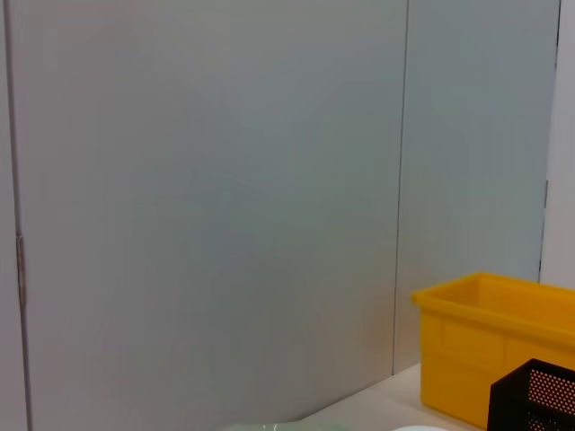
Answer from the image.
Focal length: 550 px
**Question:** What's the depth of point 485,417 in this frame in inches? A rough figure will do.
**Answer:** approximately 20 inches

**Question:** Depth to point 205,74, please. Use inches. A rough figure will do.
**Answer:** approximately 17 inches

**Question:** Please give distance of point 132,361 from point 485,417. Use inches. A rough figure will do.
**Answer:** approximately 13 inches

